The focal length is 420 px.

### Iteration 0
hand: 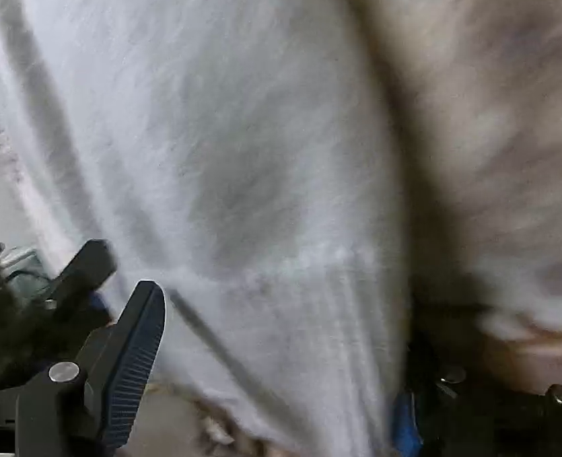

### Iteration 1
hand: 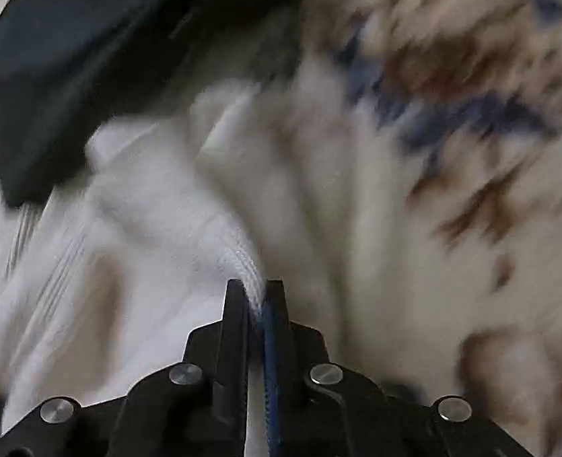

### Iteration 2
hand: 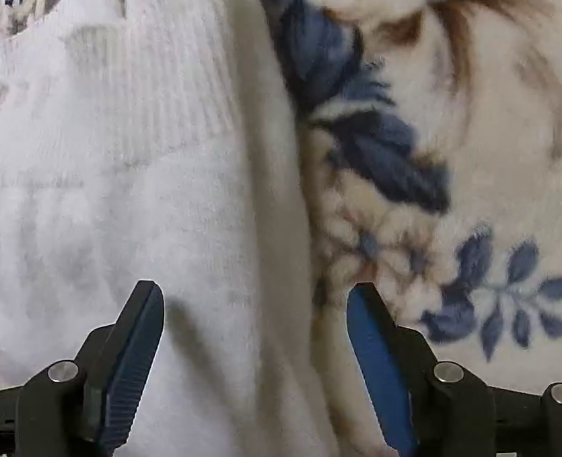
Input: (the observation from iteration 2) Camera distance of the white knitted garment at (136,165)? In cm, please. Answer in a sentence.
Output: The white knitted garment at (136,165) sits 13.8cm from the camera.
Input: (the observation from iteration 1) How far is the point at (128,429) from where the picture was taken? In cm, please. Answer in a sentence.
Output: The point at (128,429) is at a depth of 6.7cm.
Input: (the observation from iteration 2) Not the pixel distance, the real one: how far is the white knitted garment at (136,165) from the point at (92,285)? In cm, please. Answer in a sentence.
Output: The distance from the white knitted garment at (136,165) to the point at (92,285) is 5.6cm.
